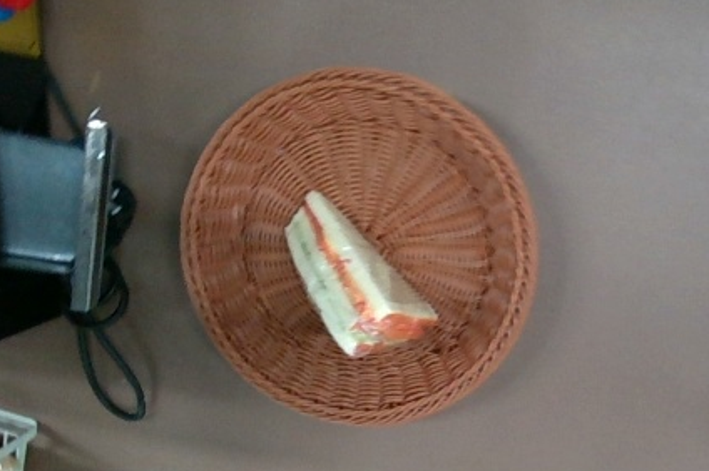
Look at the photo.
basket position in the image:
(464,177)
